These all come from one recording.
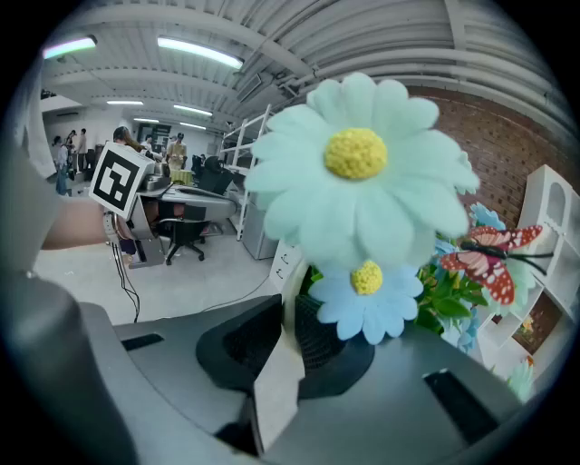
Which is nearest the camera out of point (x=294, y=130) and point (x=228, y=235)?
Point (x=294, y=130).
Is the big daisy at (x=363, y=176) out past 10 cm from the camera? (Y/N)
N.
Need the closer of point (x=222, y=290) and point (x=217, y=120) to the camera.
Point (x=222, y=290).
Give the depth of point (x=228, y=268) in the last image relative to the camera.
148.8 cm.
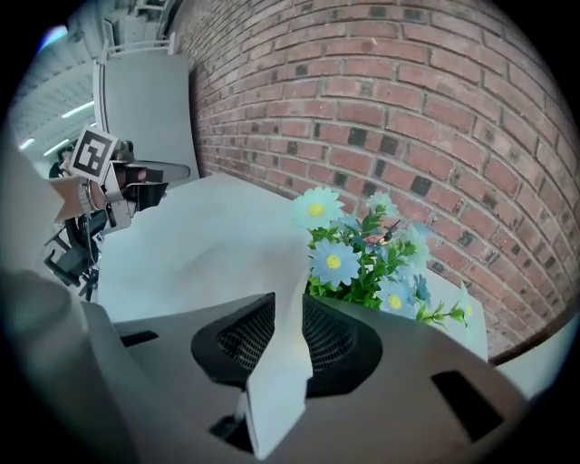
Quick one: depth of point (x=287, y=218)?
38.4 cm.
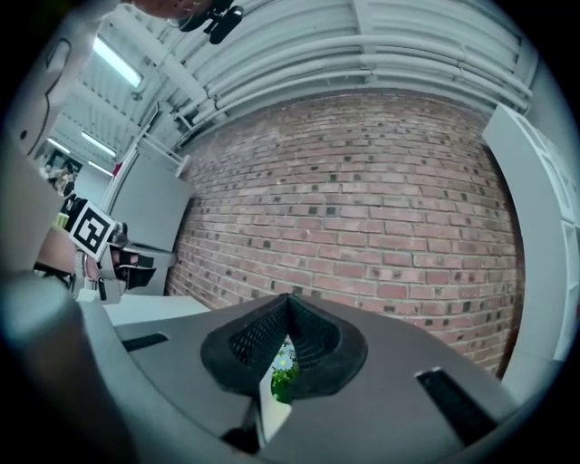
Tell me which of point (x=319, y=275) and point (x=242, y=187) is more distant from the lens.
Point (x=242, y=187).
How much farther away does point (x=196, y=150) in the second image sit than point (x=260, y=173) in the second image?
30.1 cm.
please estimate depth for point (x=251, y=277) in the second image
23.6 cm.
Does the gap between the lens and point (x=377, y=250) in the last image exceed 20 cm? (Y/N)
Y.
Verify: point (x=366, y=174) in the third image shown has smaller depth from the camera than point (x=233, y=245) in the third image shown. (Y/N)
Y.
